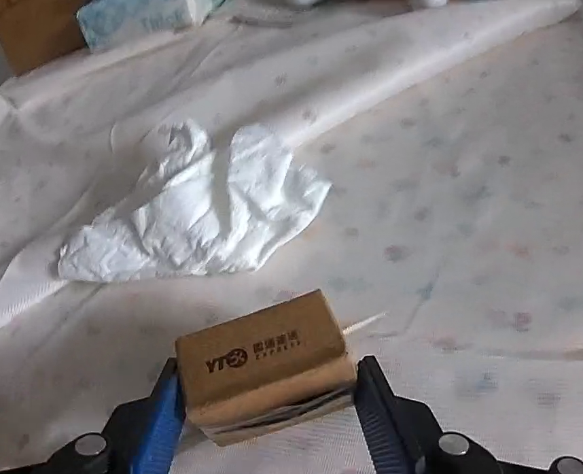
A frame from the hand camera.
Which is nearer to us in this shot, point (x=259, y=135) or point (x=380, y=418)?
point (x=380, y=418)

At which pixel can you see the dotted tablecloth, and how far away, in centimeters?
(x=507, y=200), 16.7 cm

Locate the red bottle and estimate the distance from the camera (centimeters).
not visible

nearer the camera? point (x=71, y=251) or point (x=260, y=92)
point (x=71, y=251)

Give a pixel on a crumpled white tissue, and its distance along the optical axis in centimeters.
(x=202, y=207), 16.2 cm

